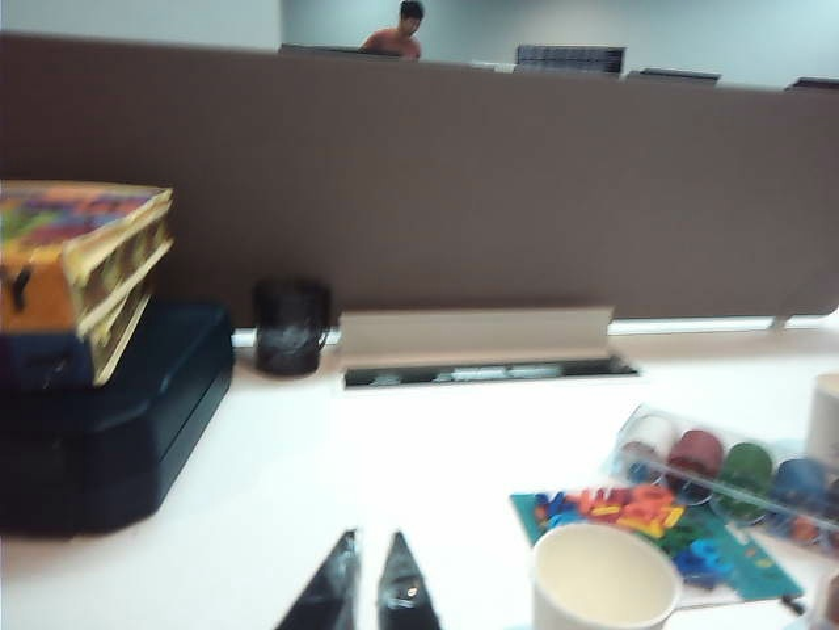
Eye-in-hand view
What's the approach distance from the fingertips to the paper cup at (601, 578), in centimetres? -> That'd be 16.4 centimetres.
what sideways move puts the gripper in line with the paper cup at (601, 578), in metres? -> 0.105 metres right.
